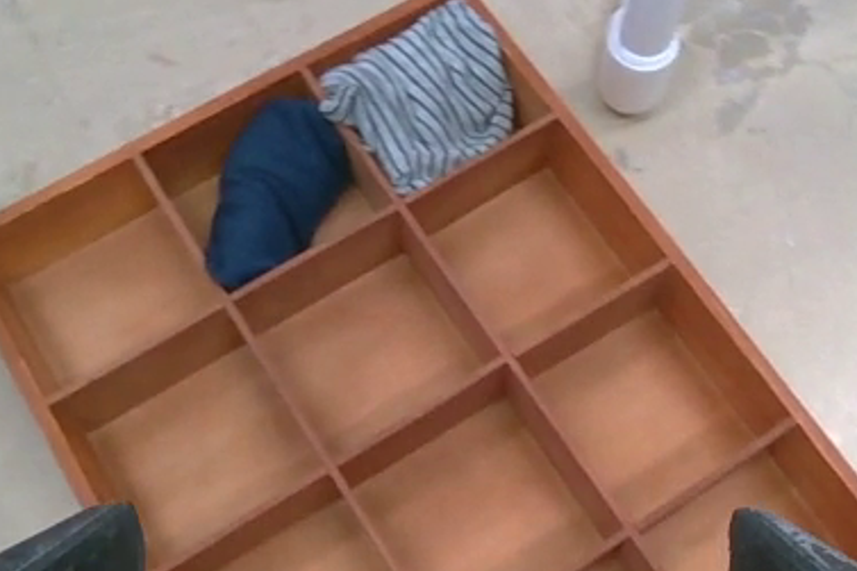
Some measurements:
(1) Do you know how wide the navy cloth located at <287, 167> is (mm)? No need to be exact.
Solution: about 48 millimetres
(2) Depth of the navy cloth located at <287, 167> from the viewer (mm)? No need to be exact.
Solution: about 431 millimetres
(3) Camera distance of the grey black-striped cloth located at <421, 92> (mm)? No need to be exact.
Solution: about 442 millimetres
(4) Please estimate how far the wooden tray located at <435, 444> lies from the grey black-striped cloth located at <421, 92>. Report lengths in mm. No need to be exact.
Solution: about 158 millimetres
